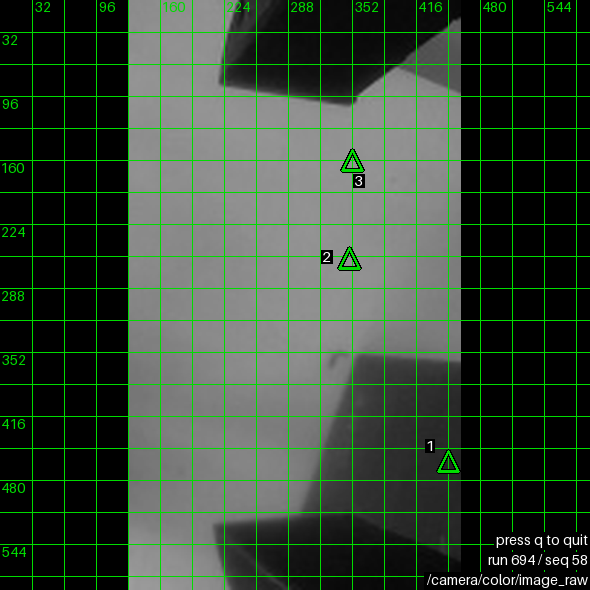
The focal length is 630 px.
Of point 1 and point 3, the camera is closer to point 1.
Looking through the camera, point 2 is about 12.3 in away.
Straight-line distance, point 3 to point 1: 6.9 in.
